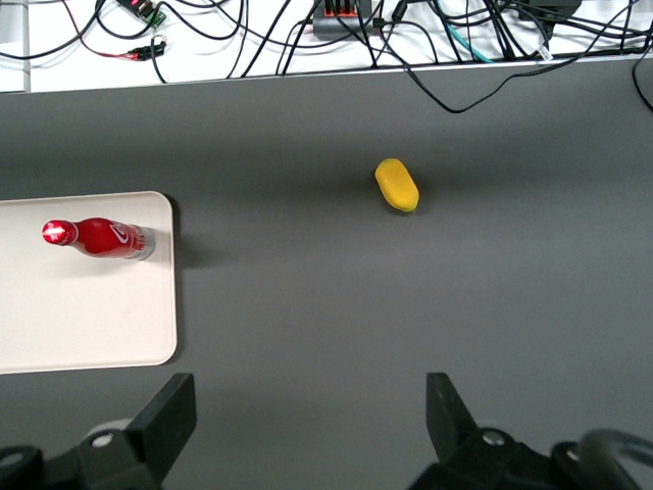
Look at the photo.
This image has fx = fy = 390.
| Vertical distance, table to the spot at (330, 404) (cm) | 0 |
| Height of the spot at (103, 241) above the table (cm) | 12 |
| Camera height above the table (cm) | 61 |
